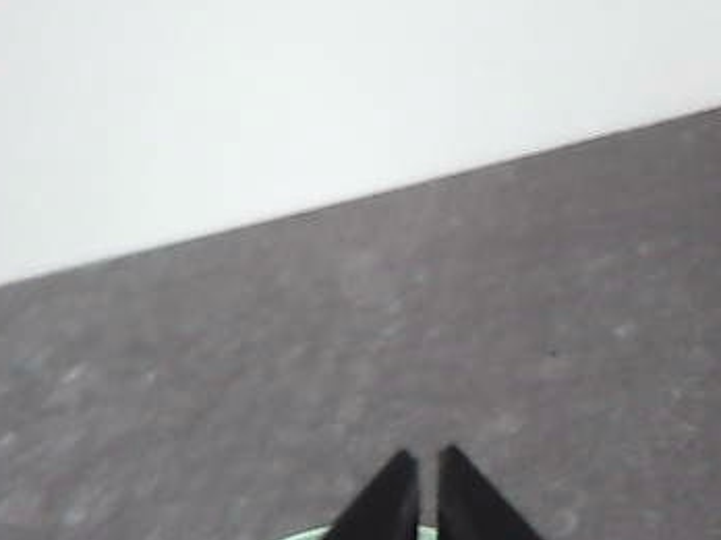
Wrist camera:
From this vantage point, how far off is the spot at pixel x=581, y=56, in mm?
I'd say 709 millimetres.
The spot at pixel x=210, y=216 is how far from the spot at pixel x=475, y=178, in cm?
My estimate is 24.8 centimetres.
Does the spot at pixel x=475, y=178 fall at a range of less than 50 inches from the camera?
Yes.
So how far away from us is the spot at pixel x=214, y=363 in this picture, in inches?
The camera is 25.6 inches from the spot at pixel x=214, y=363.
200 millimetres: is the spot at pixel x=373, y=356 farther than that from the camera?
Yes.
